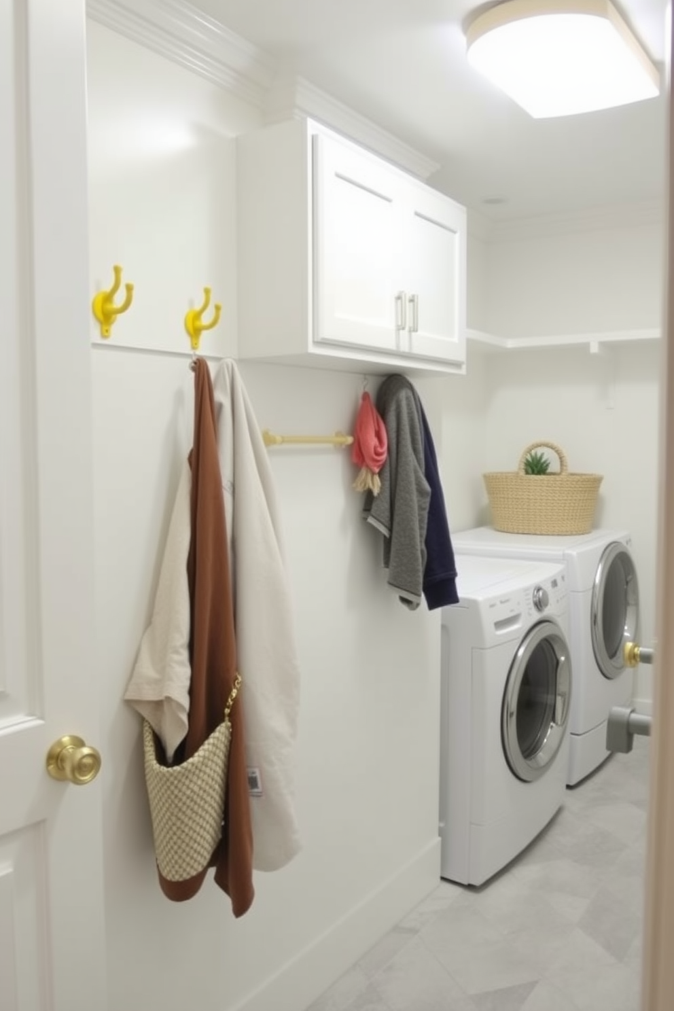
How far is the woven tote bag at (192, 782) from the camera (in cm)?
157.0
